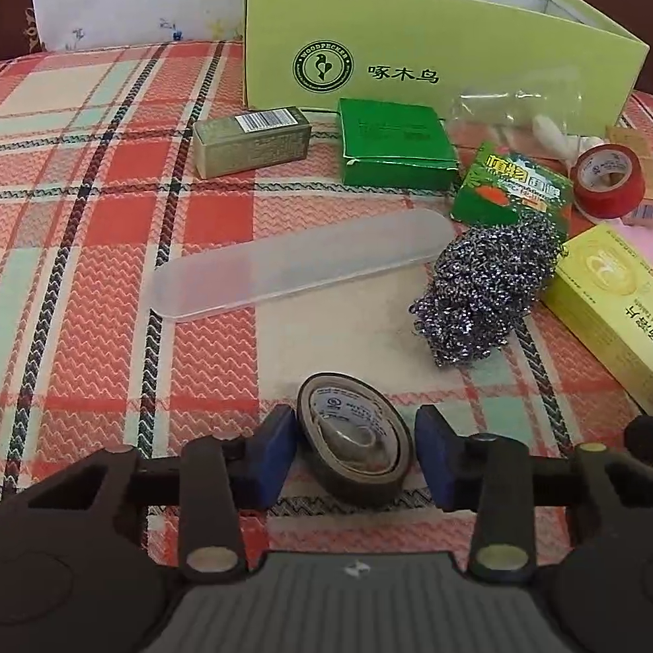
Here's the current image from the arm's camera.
Q1. How far off is the black tape roll near column 353, row 445 from whoever took this picture? Give it in inches. No need to be exact. Leave out the unit.
A1. 5

Q2. Estimate the distance from the camera to the open green storage box near column 428, row 28. Give it in inches. No need to be exact. Leave out the unit.
A2. 10

Q3. I need the actual distance from the open green storage box near column 428, row 28 to the steel scourer near column 484, row 286, not the on-screen one. Give it in inches. No need to be exact. Leave out the unit.
A3. 7

